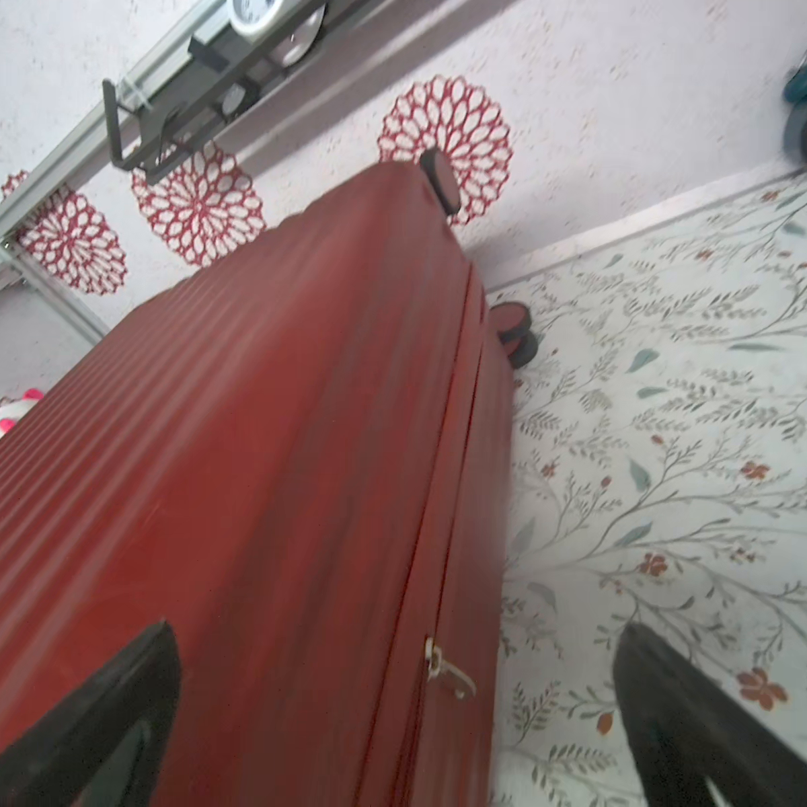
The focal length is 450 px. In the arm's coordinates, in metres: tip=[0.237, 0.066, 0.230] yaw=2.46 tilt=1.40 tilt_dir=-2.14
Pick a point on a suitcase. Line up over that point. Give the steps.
Suitcase: pixel (186, 609)
Spot straight below the gripper: below the image
Gap right in the image ~ -0.068 m
Gap up in the image ~ 0.023 m
Image right, in the arm's axes = (cos(yaw), sin(yaw)) = (cos(2.46), sin(2.46)) = (-0.777, 0.630)
Image up, in the arm's axes = (-sin(yaw), cos(yaw)) = (-0.630, -0.777)
Move = gap right * image right + gap up * image up = -0.068 * (-0.777, 0.630) + 0.023 * (-0.630, -0.777) = (0.038, -0.061) m
Target = tip + move = (0.237, 0.066) + (0.038, -0.061) = (0.275, 0.005) m
Length of the move = sqrt(0.038**2 + (-0.061)**2) = 0.072 m
Lined up before moving (within 0.02 m)? 0.072 >= 0.02, so no
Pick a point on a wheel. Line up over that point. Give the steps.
Wheel: pixel (446, 194)
Spot straight below the gripper: below the image
Gap right in the image ~ 0.025 m
Gap up in the image ~ 0.361 m
Image right, in the arm's axes = (cos(yaw), sin(yaw)) = (cos(2.46), sin(2.46)) = (-0.777, 0.630)
Image up, in the arm's axes = (-sin(yaw), cos(yaw)) = (-0.630, -0.777)
Move = gap right * image right + gap up * image up = 0.025 * (-0.777, 0.630) + 0.361 * (-0.630, -0.777) = (-0.247, -0.265) m
Target = tip + move = (0.237, 0.066) + (-0.247, -0.265) = (-0.010, -0.199) m
Length of the move = sqrt((-0.247)**2 + (-0.265)**2) = 0.362 m
Lined up before moving (within 0.02 m)? 0.362 >= 0.02, so no
